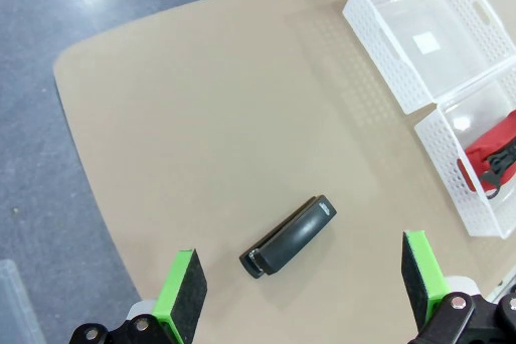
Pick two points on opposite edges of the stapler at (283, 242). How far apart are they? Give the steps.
Physical span ≈ 12.1 cm
Edges: (248, 272), (331, 204)
Span in the image = √((331 − 248)² + (272 − 204)²) = 107 px
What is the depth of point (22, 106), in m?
1.209
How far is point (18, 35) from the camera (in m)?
1.290
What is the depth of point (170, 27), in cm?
46.8
